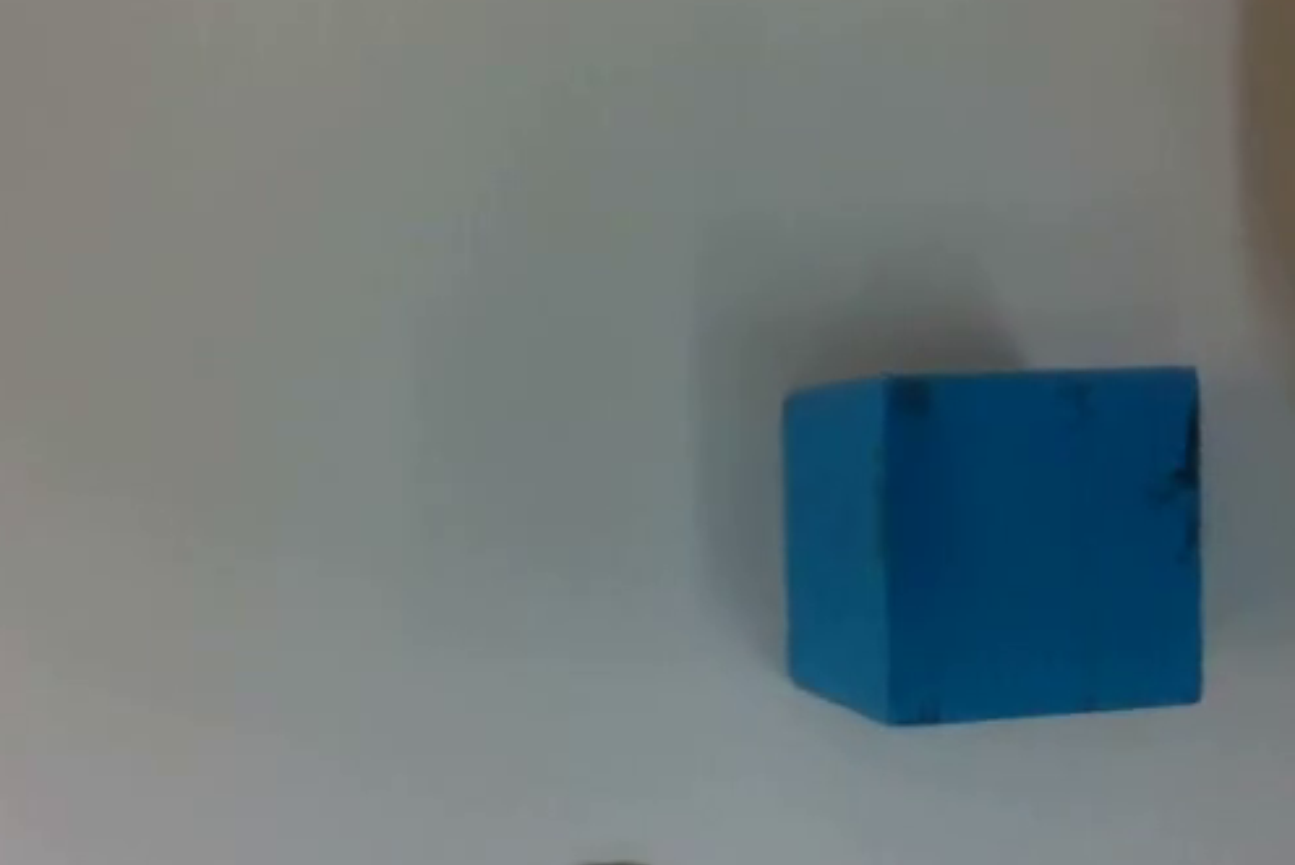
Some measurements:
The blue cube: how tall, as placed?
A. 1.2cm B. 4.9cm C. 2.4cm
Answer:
B
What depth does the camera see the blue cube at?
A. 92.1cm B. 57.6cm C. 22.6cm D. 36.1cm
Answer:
C
